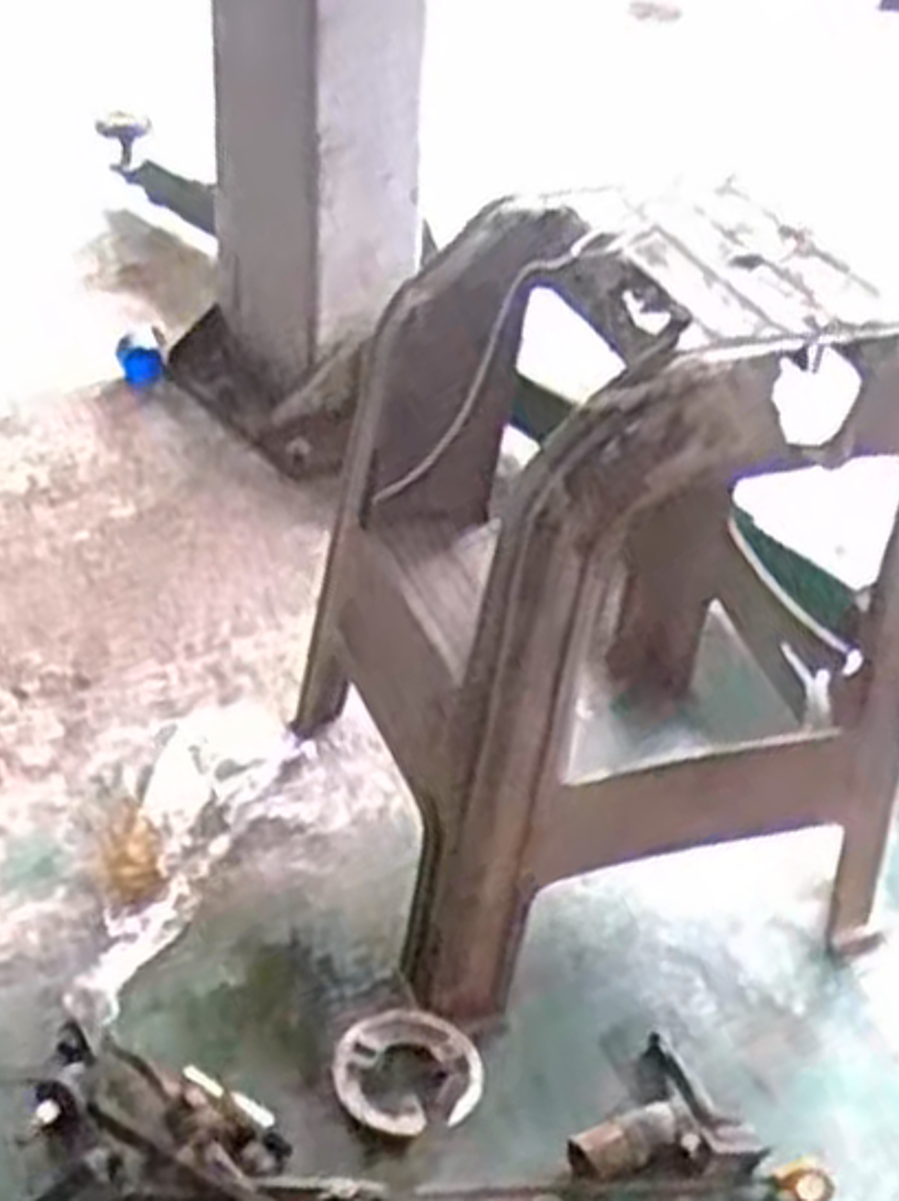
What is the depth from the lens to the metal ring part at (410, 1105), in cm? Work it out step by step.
Edges: (329, 1075), (485, 1075)
True size across the line of sight: about 12.8 cm
Size in the image = 485 - 329 = 156 px
Focal length: about 1620 px
Distance = focal length * true size / size in the image = 1620 * 12.8 / 156 = 132.9 cm
